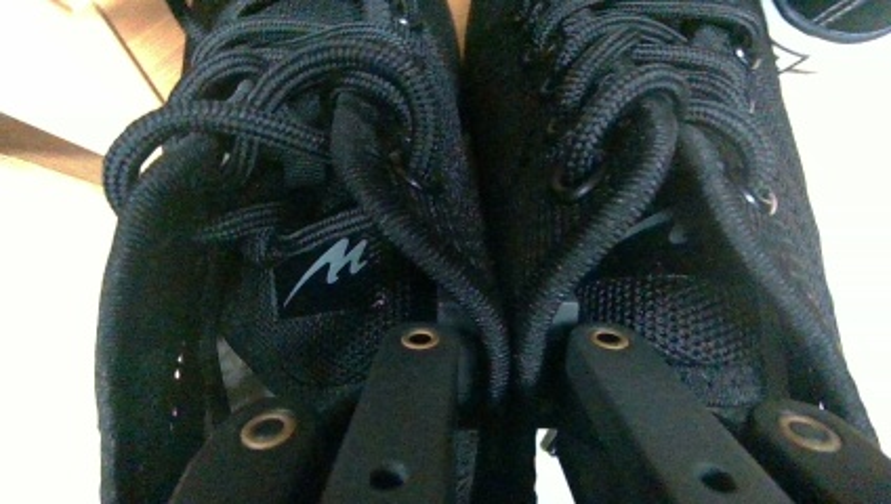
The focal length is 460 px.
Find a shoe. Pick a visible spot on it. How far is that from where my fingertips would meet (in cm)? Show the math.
Where the fingertips would meet: pixel (484, 282), depth ≈ 11.4 cm
Shoe: pixel (299, 238), depth ≈ 8.9 cm
Forward = object depth - fingertip depth = 8.9 - 11.4 = -2.5 cm
Right of the fingertips ≈ -3.8 cm
Down from the fingertips ≈ -1.0 cm
Distance = sqrt(forward^2 + right^2 + down^2) = sqrt((-2.5)^2 + (-3.8)^2 + (-1.0)^2) = 4.7 cm
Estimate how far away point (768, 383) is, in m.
0.079
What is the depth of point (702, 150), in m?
0.080
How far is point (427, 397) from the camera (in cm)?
6.2
